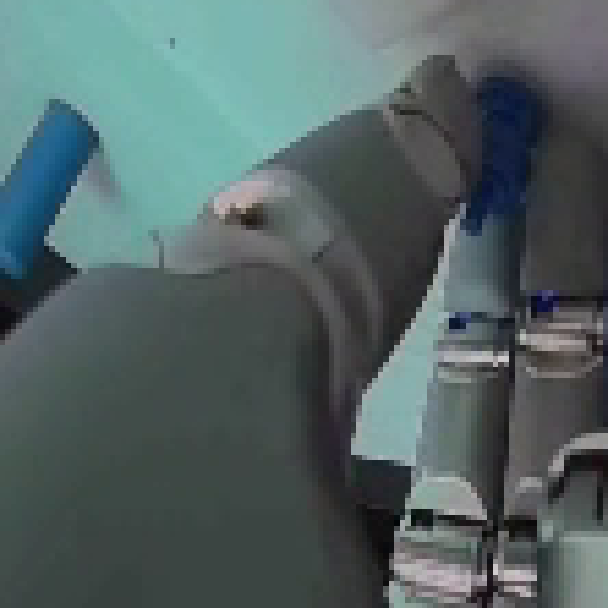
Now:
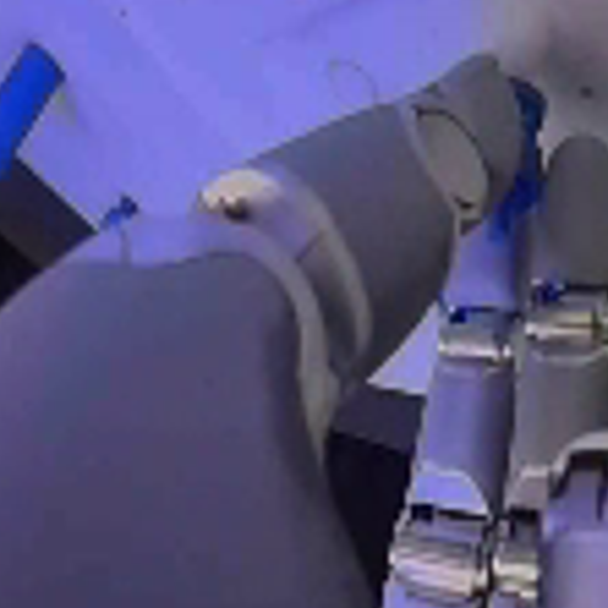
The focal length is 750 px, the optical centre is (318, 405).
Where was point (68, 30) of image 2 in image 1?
[100, 77]
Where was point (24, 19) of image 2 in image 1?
[44, 72]
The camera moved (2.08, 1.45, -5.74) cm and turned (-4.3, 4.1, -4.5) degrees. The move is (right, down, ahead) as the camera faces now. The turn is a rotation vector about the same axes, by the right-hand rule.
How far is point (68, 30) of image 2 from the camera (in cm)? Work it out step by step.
Match in image 1: (100, 77)
Lens distortion: too large to triangulate
Depth by eye ~ 23.3 cm
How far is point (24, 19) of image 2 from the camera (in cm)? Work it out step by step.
Match in image 1: (44, 72)
Lens distortion: too large to triangulate
Depth by eye ~ 23.8 cm
